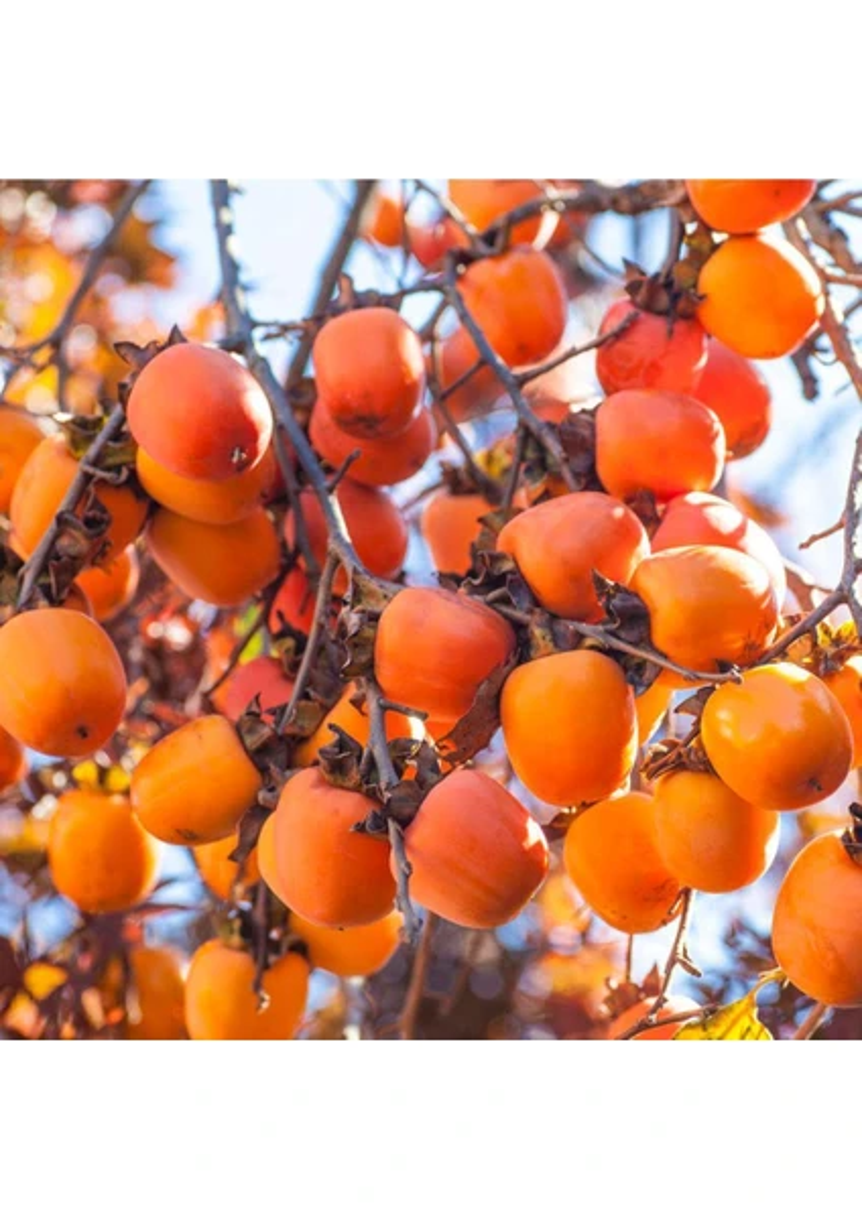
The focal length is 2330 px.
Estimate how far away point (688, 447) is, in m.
1.115
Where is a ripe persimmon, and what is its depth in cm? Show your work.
Position in the image: (570, 726)
Edge pixels: (560, 653), (580, 803)
Size in pixels = √((580 - 560)² + (803 - 653)²) = 151 px
Physical size ≈ 6.2 cm
Distance from the camera = focal length × physical size / size in pixels = 2330 × 6.2 / 151 = 95.7 cm
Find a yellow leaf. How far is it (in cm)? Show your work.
Position in the image: (732, 1018)
Edge pixels: (673, 1039), (781, 978)
Size in pixels = √((781 - 673)² + (1039 - 978)²) = 124 px
Physical size ≈ 6.0 cm
Distance from the camera = focal length × physical size / size in pixels = 2330 × 6.0 / 124 = 112.7 cm
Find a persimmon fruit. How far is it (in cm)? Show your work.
Position in the image: (200, 413)
Edge pixels: (141, 372), (263, 456)
Size in pixels = √((263 - 141)² + (456 - 372)²) = 148 px
Physical size ≈ 7.0 cm
Distance from the camera = focal length × physical size / size in pixels = 2330 × 7.0 / 148 = 110.2 cm
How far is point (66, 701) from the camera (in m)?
1.046
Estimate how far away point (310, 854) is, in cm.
96.3
